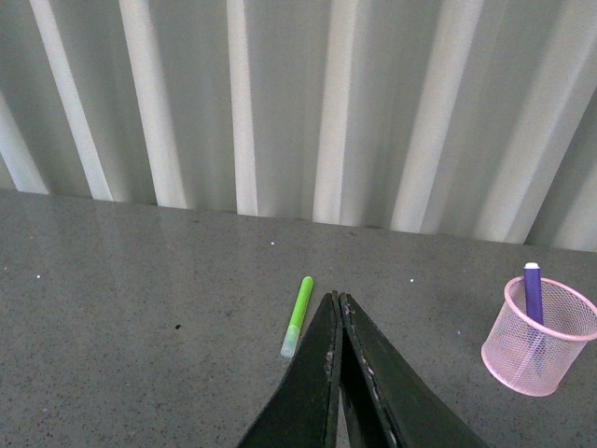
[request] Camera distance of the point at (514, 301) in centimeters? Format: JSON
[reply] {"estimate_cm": 40.4}
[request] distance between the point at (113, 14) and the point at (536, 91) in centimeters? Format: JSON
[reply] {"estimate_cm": 63.7}
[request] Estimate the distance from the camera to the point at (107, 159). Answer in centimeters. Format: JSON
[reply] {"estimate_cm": 67.0}
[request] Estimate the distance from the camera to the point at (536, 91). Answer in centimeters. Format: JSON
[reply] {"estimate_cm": 53.8}
